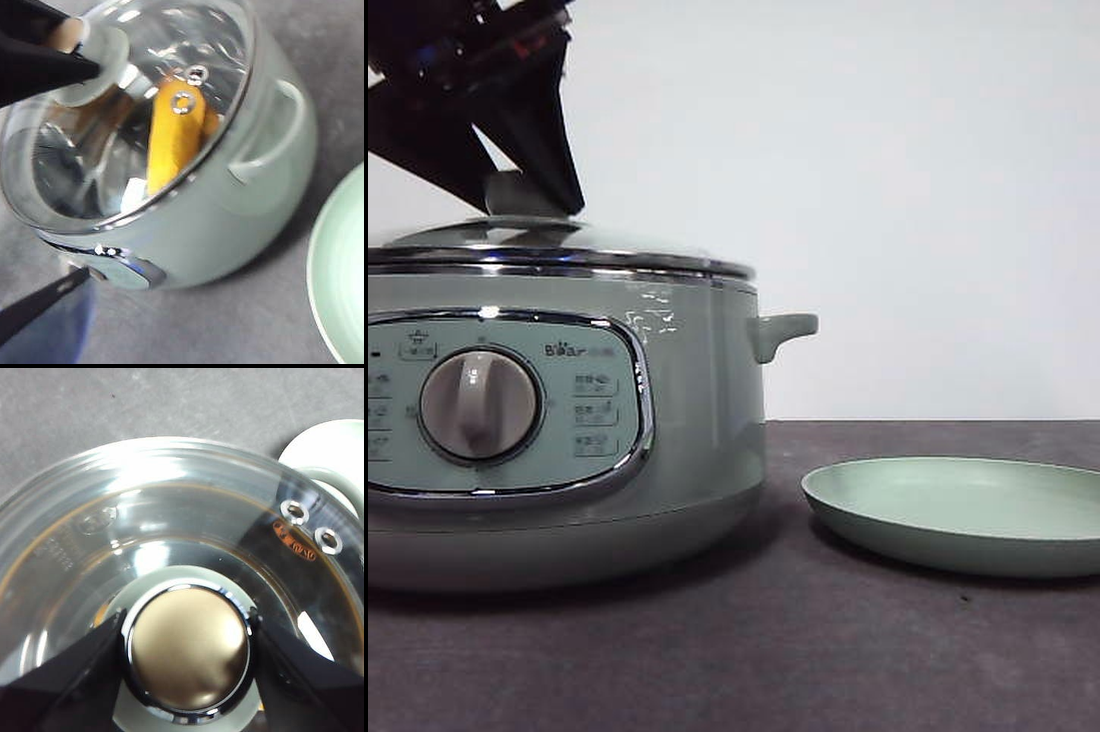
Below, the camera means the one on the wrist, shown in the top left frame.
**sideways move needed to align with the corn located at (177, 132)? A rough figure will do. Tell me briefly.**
About 59 millimeters to the left.

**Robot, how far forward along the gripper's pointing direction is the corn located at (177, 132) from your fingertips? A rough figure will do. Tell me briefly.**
Looks like 283 millimeters.

